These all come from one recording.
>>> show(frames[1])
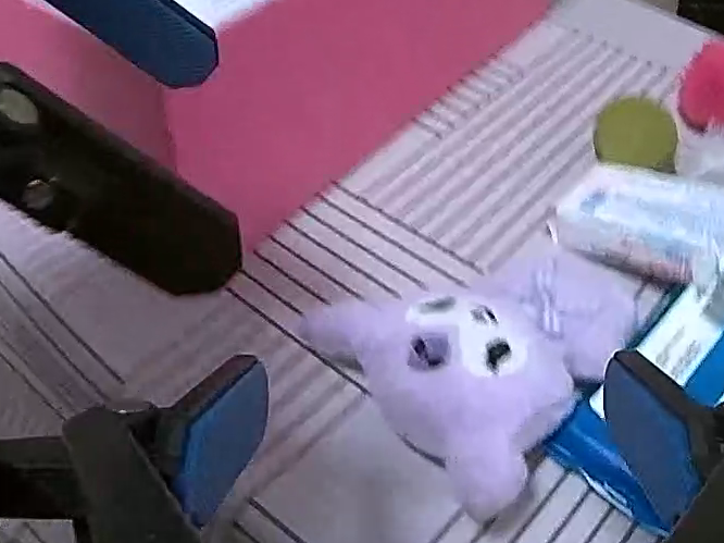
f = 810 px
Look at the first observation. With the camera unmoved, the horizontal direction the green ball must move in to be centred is left.
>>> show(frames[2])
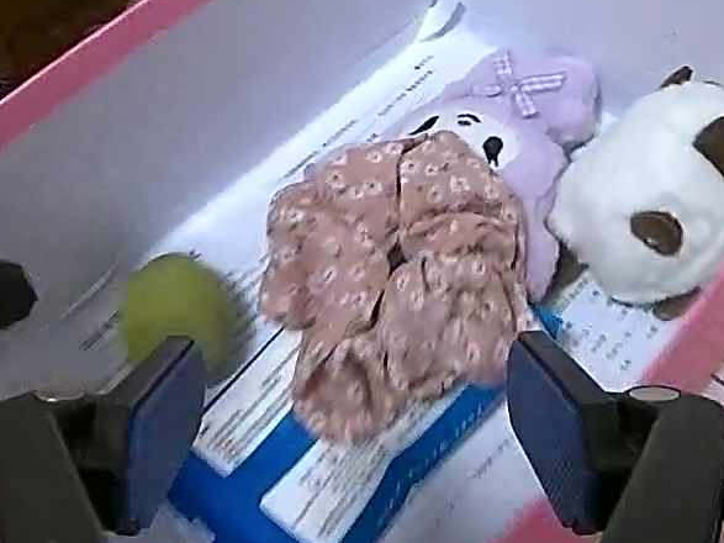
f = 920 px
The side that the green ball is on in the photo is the left.
